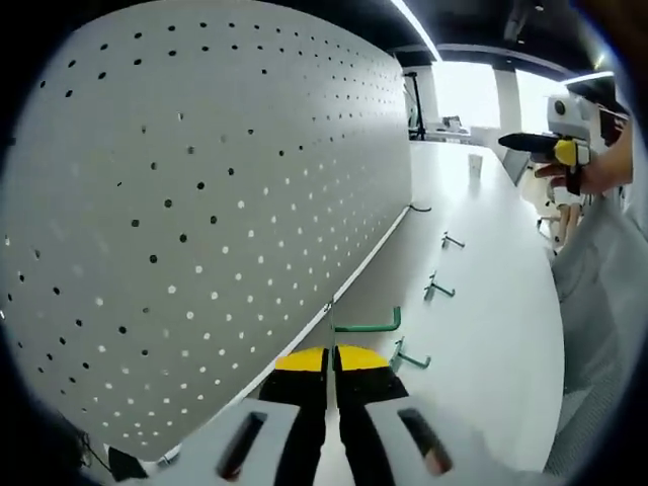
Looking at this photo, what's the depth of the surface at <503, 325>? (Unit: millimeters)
The depth is 193 millimeters.

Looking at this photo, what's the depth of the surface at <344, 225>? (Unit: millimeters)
The depth is 279 millimeters.

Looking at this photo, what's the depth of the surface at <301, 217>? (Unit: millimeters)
The depth is 210 millimeters.

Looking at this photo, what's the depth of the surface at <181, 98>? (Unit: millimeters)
The depth is 88 millimeters.

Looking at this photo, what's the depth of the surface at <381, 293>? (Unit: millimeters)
The depth is 295 millimeters.

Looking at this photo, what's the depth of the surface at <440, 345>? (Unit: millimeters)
The depth is 204 millimeters.

